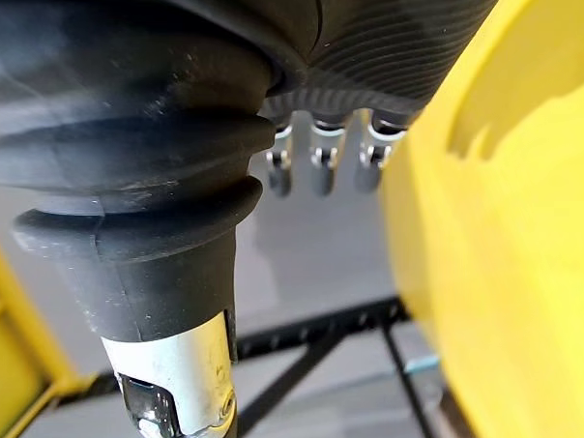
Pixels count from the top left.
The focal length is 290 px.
Report the depth value at pixel <22, 25>. A rough figure will do.
Answer:
4 centimeters or so.
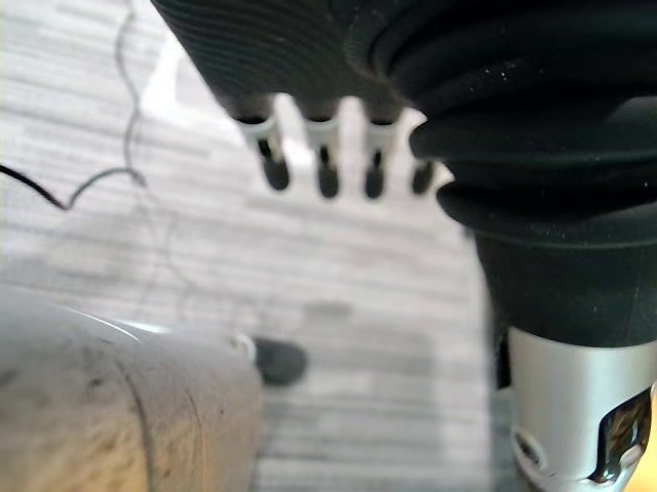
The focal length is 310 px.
Report the depth value at pixel <217, 286>. A rough figure will do.
Answer:
49 centimeters or so.
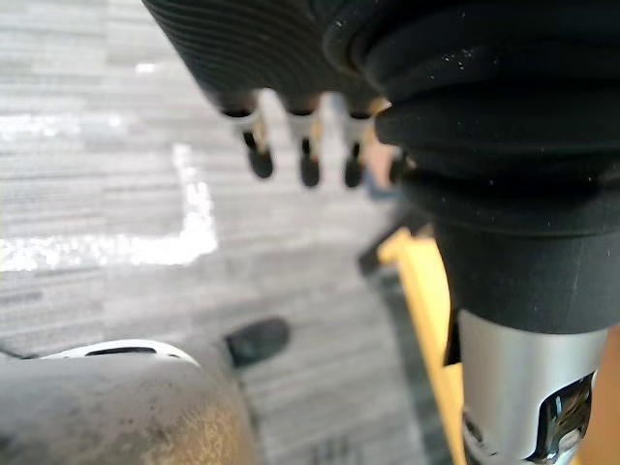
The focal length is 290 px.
Report the depth value at pixel <474, 206>. A rough figure will do.
Answer:
8 centimeters or so.
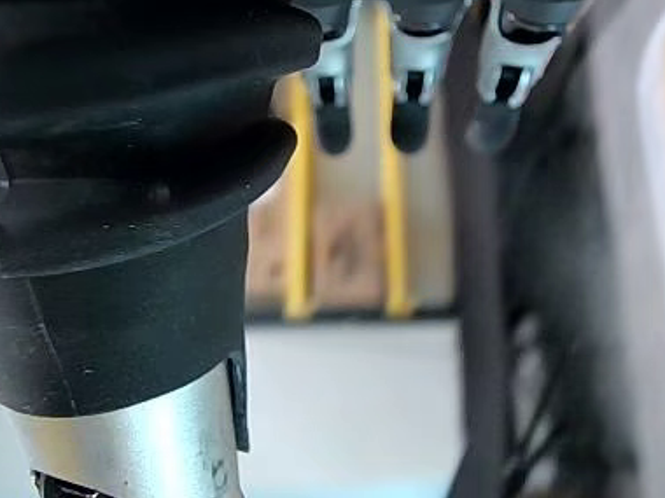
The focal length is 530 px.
Report the depth value at pixel <28, 327>. A rough figure will do.
Answer:
6 centimeters or so.
